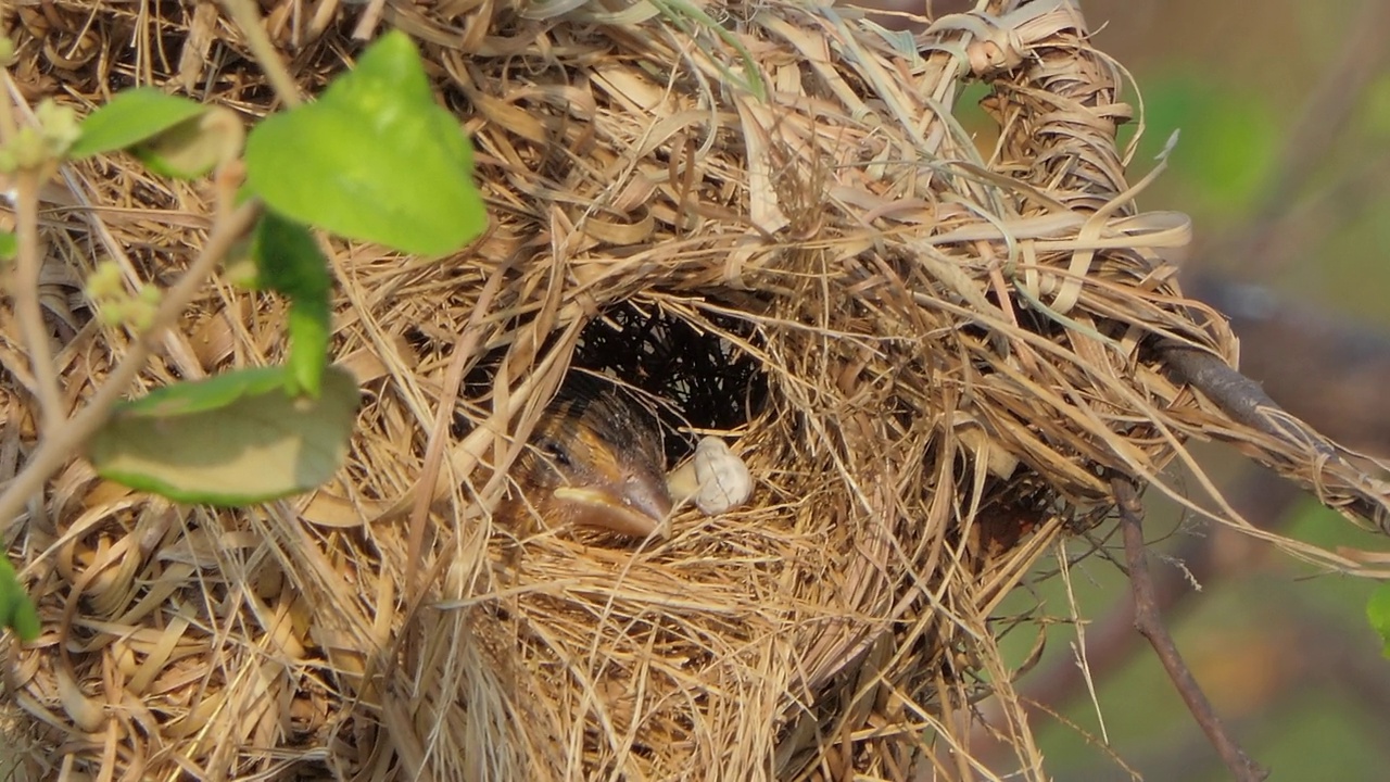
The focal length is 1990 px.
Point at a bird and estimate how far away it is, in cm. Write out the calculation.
Position in the image: (594, 464)
Edges: (517, 461), (665, 465)
Apparent size = sqrt((665 - 517)^2 + (465 - 461)^2) = 148 px
True size ≈ 2.1 cm
Depth = focal length * true size / apparent size = 1990 * 2.1 / 148 = 28.2 cm
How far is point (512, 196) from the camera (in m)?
0.233
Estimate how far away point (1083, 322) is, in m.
0.240
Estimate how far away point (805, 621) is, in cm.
23.9
